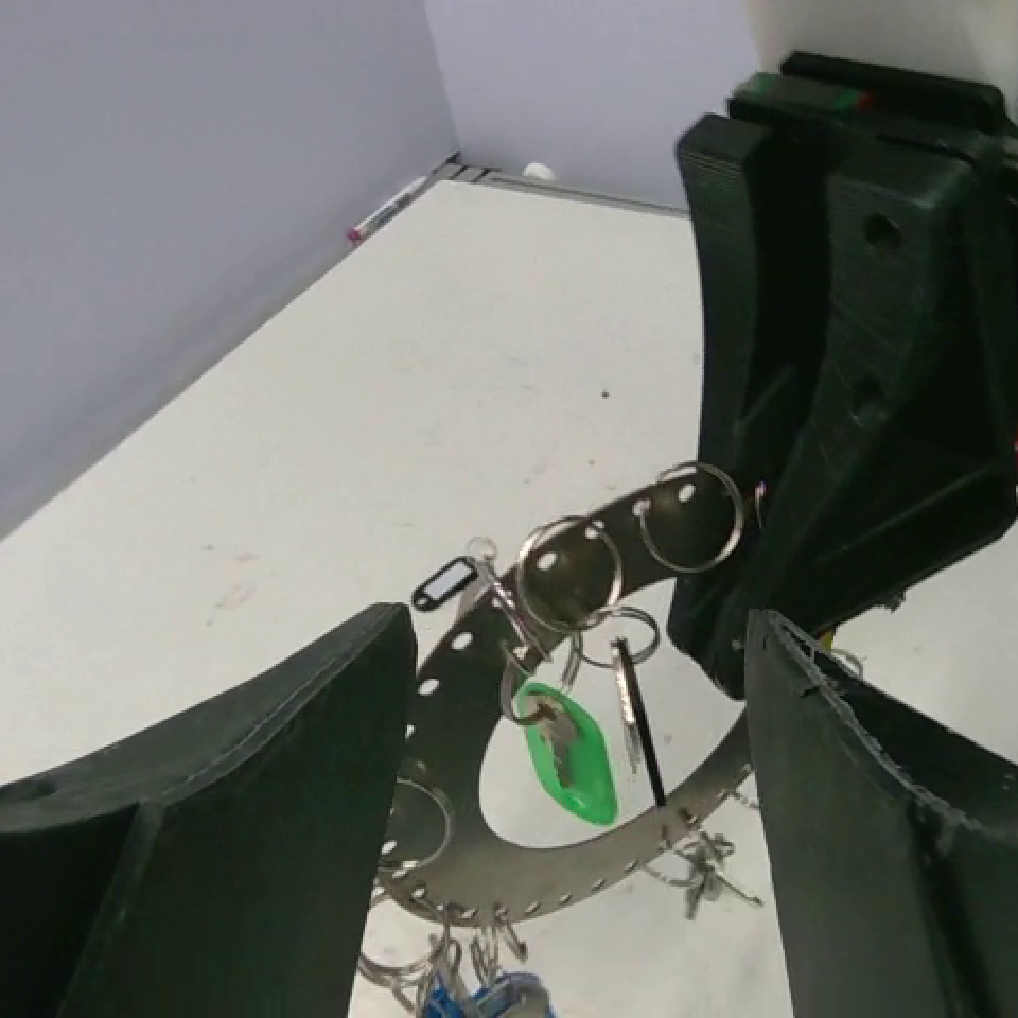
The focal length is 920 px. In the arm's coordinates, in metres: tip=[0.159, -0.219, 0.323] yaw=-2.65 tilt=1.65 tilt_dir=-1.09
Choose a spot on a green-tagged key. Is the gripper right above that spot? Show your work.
Green-tagged key: at (565, 743)
Where the gripper would land: below the picture
Gap right in the picture ≈ -0.011 m
Gap up in the picture ≈ 0.013 m
Picture right, in the arm's axes = (cos(yaw), sin(yaw)) = (cos(-2.65), sin(-2.65)) = (-0.882, -0.472)
Picture up, in the arm's axes = (-sin(yaw), cos(yaw)) = (0.472, -0.882)
Move = gap right × picture right + gap up × picture up = -0.011 × (-0.882, -0.472) + 0.013 × (0.472, -0.882) = (0.016, -0.006) m
New position = tip + move = (0.159, -0.219) + (0.016, -0.006) = (0.175, -0.225) m
Length of the move = √(0.016² + (-0.006)²) = 0.017 m
Lined up (within 0.02 m)? 0.017 < 0.02, so yes
